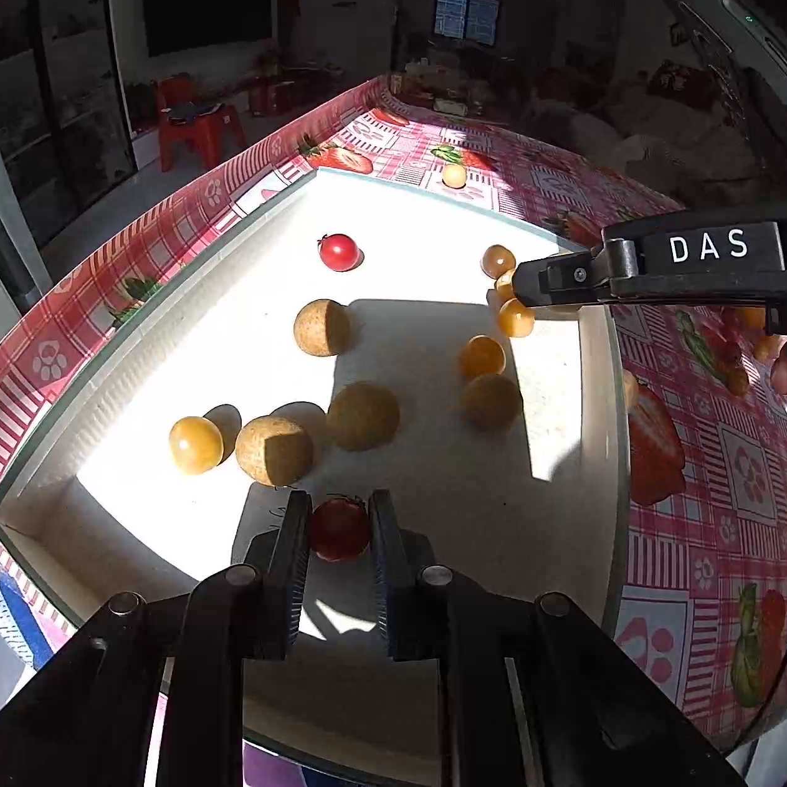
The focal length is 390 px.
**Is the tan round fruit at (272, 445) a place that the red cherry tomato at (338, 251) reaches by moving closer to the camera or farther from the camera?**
Closer

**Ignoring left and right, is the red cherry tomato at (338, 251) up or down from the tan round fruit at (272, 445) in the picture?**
Up

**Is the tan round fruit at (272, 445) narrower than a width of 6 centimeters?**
Yes

